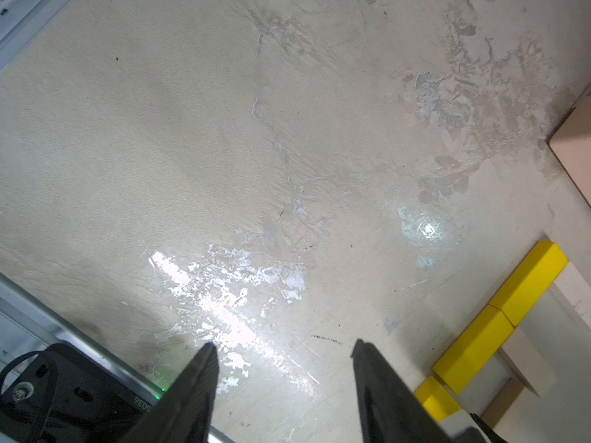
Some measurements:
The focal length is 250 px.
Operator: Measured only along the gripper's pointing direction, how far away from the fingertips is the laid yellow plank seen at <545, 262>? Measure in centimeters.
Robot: 15 cm
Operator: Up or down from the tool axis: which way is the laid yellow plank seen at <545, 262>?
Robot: down
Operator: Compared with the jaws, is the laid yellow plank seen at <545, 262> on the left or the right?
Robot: right
